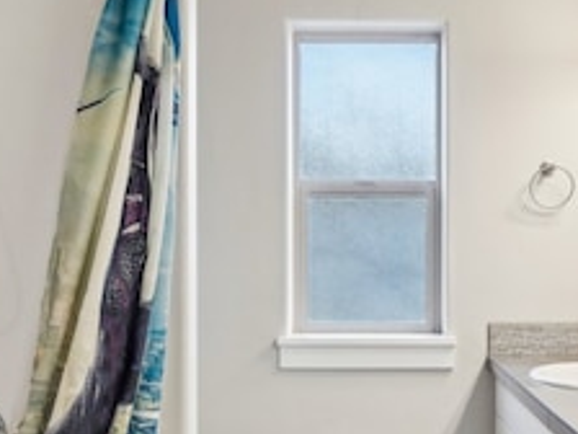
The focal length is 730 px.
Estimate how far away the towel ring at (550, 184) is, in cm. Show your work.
Opposite edges: (550, 161), (550, 213)
Physical span ≈ 20.1 cm
Apparent span = 213 - 161 = 52 px
Distance from the camera = focal length · physical span / apparent span = 730 · 20.1 / 52 = 282.2 cm
